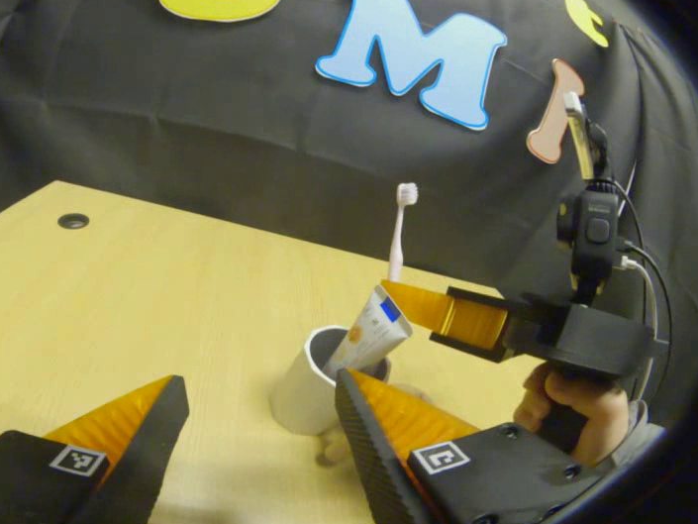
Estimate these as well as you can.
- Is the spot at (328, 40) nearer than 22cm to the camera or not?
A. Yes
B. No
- B
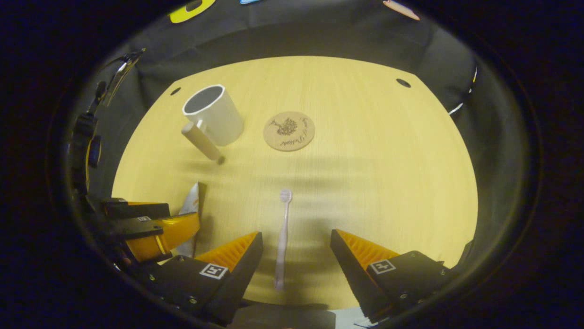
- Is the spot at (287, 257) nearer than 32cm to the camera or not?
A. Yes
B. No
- A
